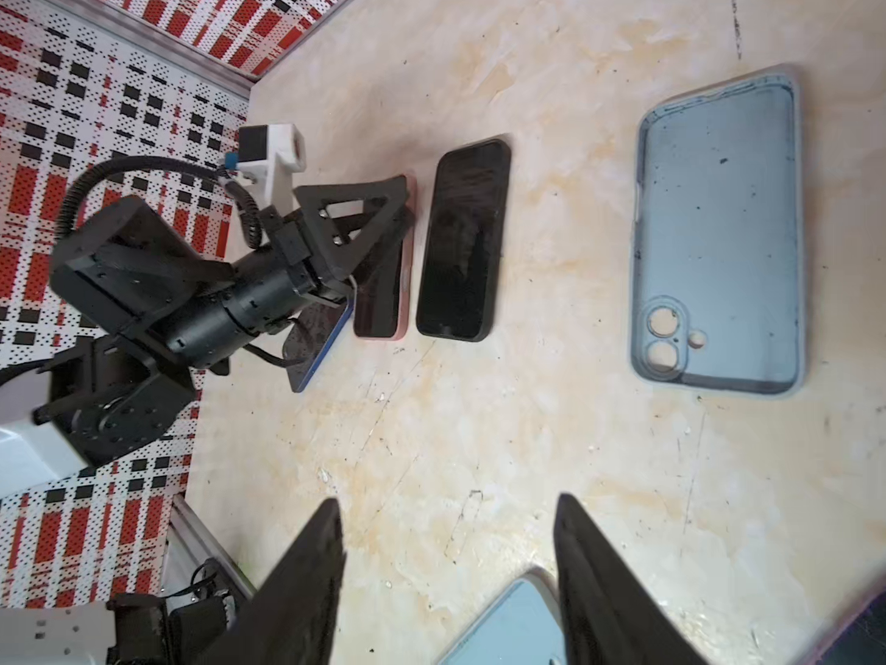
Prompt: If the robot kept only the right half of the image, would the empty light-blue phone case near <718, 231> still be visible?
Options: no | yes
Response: yes

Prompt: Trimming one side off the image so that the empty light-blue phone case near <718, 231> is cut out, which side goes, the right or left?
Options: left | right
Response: right

